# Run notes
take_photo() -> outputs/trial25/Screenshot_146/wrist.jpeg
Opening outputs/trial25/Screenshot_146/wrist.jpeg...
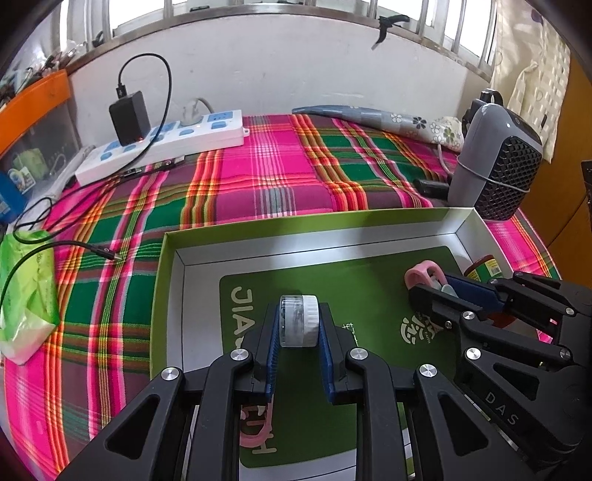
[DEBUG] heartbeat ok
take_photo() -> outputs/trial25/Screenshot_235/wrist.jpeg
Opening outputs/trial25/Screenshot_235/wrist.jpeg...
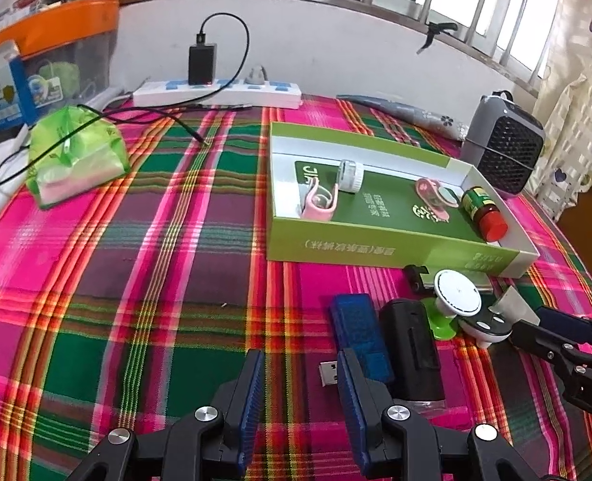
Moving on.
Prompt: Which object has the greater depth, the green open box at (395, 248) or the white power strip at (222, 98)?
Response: white power strip

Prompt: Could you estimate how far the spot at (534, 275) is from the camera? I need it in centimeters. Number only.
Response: 23.1

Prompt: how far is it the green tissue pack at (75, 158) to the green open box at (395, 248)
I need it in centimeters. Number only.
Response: 25.1

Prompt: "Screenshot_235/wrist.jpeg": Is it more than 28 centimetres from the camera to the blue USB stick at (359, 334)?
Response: No

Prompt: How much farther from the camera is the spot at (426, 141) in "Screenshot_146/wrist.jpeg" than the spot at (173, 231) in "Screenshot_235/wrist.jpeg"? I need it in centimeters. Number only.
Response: 10.0

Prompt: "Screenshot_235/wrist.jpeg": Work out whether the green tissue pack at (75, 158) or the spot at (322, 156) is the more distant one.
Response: spot at (322, 156)

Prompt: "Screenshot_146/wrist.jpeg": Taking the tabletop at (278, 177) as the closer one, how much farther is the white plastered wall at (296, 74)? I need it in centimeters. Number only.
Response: 14.8

